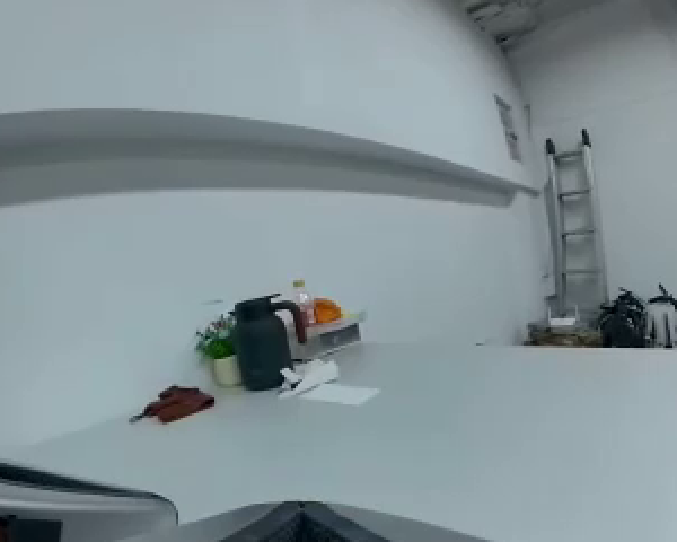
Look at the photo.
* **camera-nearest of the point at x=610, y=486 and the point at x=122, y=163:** the point at x=610, y=486
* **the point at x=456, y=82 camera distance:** 200 cm
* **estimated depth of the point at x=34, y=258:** 62 cm
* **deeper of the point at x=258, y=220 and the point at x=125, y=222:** the point at x=258, y=220
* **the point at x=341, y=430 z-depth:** 48 cm
